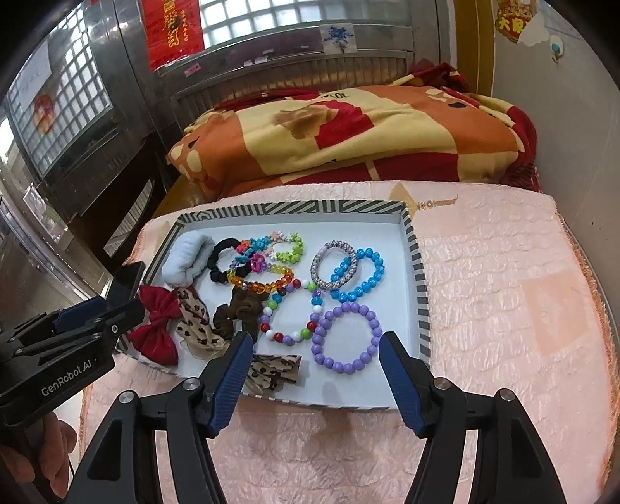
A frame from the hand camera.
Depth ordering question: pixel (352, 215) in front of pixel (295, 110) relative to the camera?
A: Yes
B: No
A
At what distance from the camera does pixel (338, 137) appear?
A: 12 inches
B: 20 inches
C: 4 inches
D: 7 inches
A
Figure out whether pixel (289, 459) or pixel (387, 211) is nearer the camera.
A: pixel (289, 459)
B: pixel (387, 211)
A
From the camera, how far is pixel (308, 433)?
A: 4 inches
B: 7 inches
B
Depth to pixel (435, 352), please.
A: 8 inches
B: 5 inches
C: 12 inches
A
